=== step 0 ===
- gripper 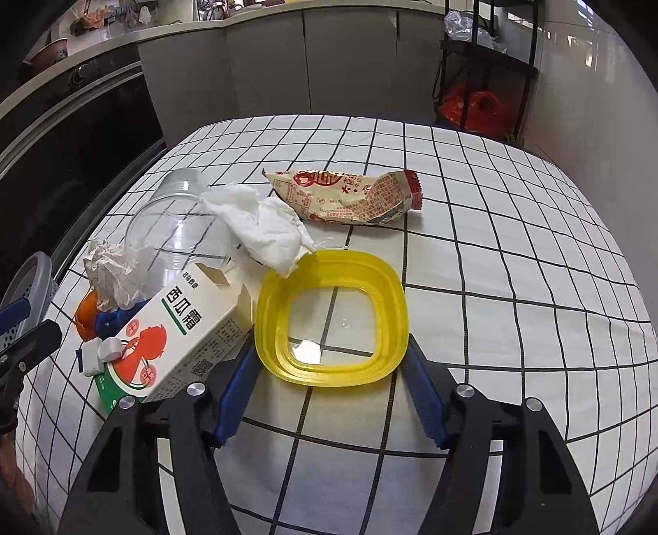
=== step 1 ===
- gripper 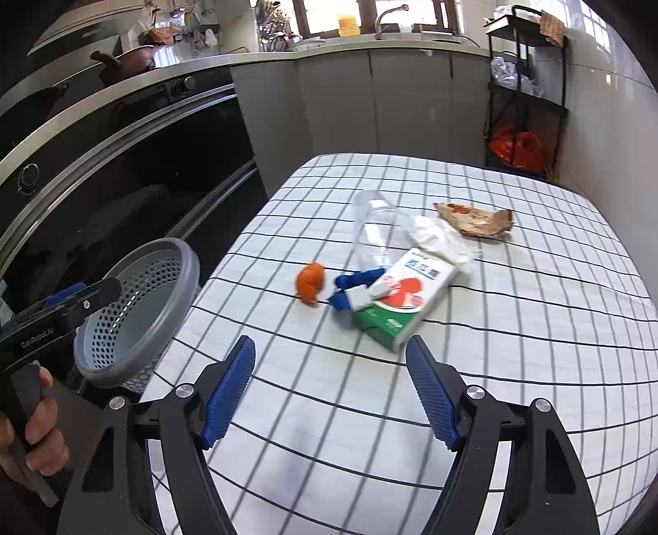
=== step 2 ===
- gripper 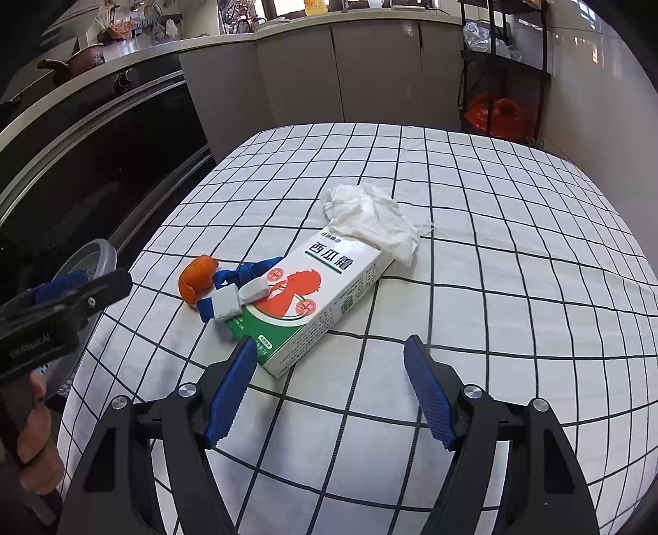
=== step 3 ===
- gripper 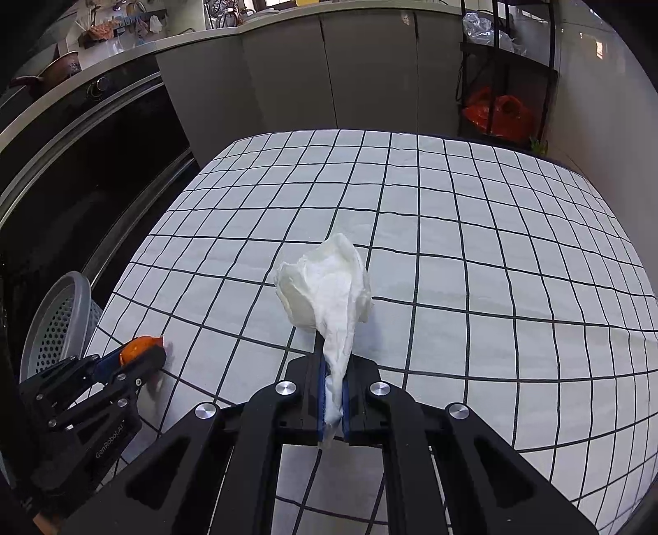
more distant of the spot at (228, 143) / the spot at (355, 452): the spot at (228, 143)
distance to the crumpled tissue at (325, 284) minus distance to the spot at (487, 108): -37.7 cm
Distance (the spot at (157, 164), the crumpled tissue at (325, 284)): 72.6 cm
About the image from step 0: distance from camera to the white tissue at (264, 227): 11.7 cm
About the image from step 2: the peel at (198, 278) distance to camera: 18.4 cm
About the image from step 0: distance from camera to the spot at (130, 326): 11.0 cm
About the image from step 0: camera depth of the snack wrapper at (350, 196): 18.3 cm
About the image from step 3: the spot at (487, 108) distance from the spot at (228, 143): 91.5 cm
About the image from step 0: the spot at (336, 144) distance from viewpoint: 27.0 cm
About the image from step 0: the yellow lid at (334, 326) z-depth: 13.6 cm
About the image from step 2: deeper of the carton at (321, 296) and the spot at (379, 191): the spot at (379, 191)
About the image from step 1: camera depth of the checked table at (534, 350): 17.5 cm
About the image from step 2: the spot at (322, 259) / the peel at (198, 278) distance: 10.4 cm
